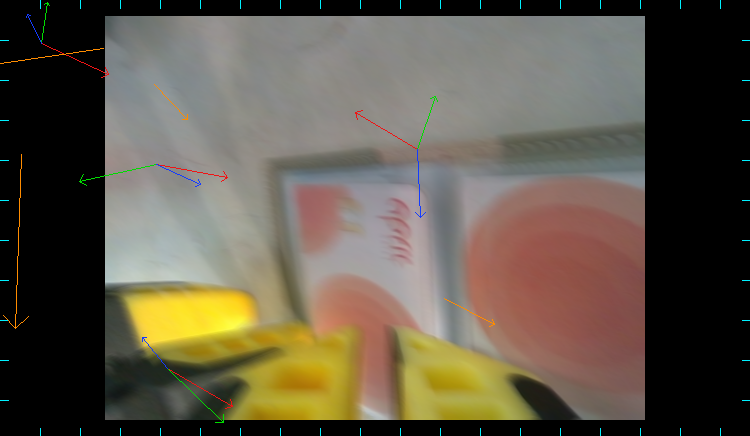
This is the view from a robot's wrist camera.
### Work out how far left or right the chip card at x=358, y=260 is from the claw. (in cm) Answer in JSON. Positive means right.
{"right_cm": -0.6}

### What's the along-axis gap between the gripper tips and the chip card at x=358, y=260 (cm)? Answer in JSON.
{"value_cm": 2.7}

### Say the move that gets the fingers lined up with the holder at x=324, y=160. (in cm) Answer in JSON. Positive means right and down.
{"right_cm": -2.0, "down_cm": -3.5}

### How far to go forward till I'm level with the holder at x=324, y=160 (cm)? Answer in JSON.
{"value_cm": 6.1}

